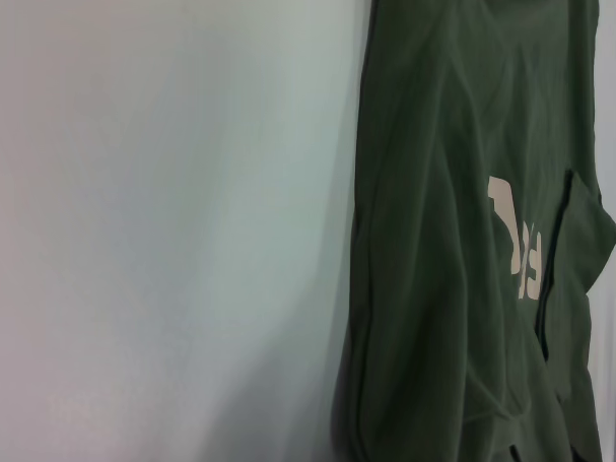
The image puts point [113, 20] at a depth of 118 mm.
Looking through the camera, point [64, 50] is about 109 mm away.
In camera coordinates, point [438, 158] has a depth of 224 mm.
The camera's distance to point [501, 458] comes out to 314 mm.
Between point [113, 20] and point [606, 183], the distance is 687 mm.
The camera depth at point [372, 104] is 208 mm.
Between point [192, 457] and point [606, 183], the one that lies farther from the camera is point [606, 183].
